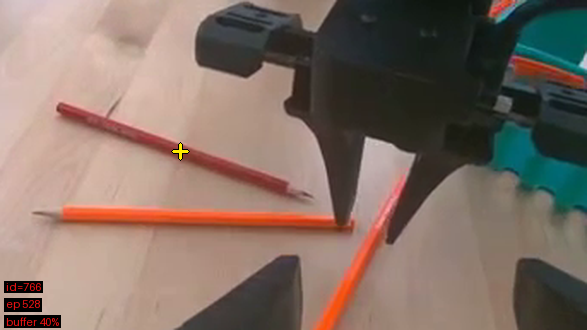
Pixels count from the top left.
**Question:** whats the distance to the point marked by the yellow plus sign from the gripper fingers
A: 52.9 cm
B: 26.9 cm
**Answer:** B

